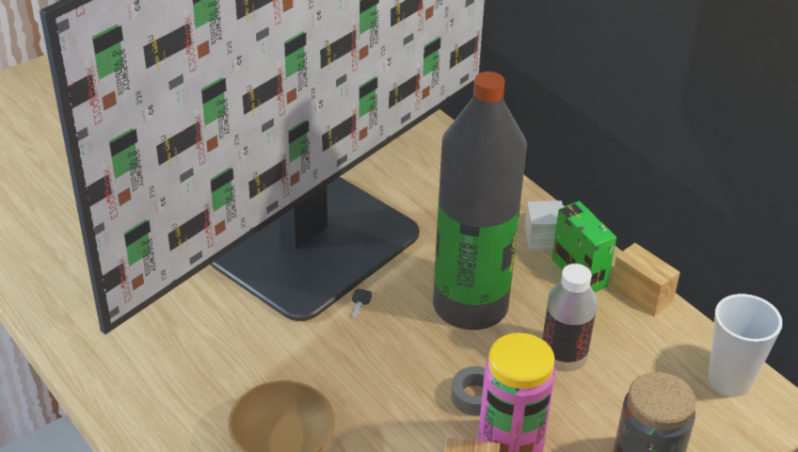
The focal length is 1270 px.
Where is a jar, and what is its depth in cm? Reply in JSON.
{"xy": [656, 415], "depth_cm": 121.0}
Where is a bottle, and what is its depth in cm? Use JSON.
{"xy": [478, 209], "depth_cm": 131.4}
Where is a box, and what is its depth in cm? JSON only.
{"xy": [583, 243], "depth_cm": 144.4}
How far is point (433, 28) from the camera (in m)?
1.50
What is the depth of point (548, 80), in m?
2.04
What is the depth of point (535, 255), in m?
1.53
